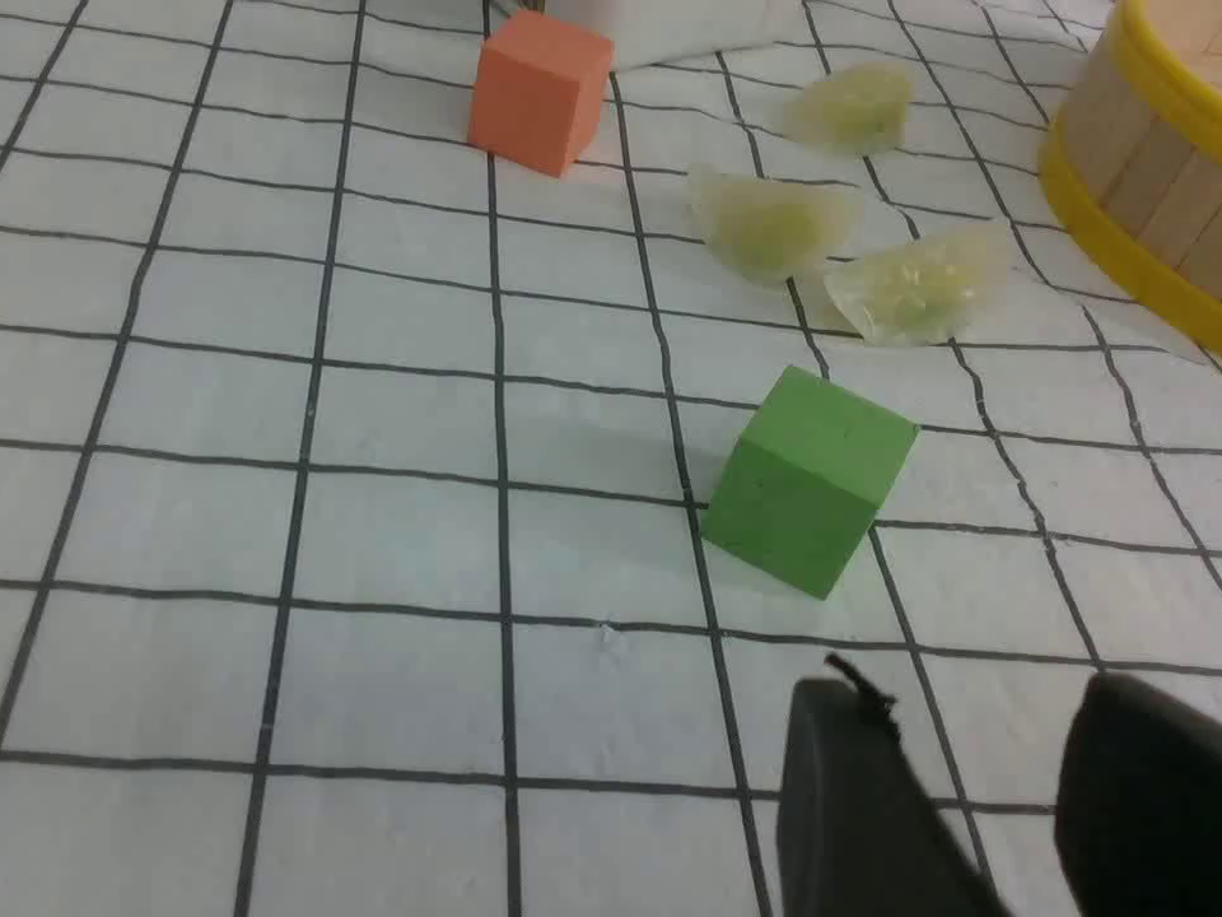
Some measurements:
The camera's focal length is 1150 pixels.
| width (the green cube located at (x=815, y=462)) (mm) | 34 |
